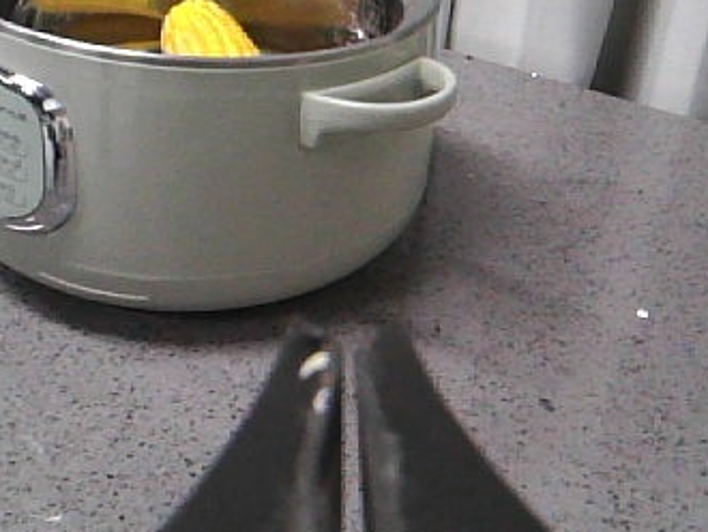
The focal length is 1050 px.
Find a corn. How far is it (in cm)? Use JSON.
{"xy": [211, 24], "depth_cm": 53.2}
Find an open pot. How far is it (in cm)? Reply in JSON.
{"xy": [181, 138], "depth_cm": 41.4}
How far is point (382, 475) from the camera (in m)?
0.083
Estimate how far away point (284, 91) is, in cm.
41.4
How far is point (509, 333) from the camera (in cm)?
49.0
